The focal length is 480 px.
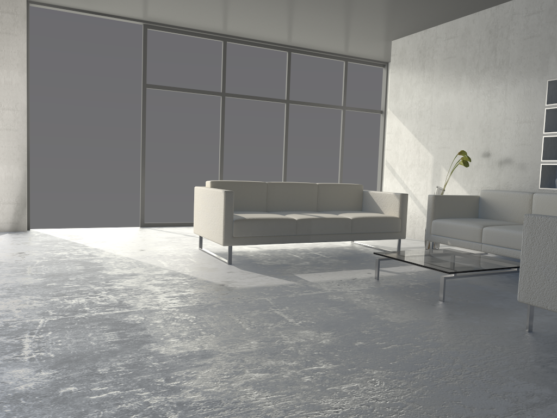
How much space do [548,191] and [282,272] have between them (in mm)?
2605

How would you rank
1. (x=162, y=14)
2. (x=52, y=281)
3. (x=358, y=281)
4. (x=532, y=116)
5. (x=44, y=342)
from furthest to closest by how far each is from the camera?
(x=162, y=14) > (x=532, y=116) > (x=358, y=281) > (x=52, y=281) > (x=44, y=342)

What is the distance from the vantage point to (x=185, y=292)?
295 centimetres

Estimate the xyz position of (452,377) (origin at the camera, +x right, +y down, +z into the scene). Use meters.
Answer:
(0.66, 0.64, 1.84)

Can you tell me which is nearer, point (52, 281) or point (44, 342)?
point (44, 342)

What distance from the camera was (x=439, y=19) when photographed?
5353 mm

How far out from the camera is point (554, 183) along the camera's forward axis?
14.9ft

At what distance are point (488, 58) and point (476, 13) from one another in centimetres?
53

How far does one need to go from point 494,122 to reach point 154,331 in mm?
4091

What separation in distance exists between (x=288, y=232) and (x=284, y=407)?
2541 millimetres

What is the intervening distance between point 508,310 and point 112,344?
2.18 m

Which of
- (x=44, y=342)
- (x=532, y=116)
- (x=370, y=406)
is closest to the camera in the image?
(x=370, y=406)

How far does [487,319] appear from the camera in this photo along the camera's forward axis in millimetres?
2619

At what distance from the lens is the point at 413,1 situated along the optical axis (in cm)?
482

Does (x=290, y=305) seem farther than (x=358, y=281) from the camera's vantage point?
No

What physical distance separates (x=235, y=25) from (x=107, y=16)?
148 centimetres

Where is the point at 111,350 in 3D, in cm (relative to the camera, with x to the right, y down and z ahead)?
(-69, 58, 198)

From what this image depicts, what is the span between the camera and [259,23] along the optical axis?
225 inches

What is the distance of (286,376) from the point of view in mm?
1788

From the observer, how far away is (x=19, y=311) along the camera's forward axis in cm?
246

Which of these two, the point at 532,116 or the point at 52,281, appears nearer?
the point at 52,281

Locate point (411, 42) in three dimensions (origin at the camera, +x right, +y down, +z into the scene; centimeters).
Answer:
(164, -205, 594)

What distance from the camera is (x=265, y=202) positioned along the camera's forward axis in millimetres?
4611
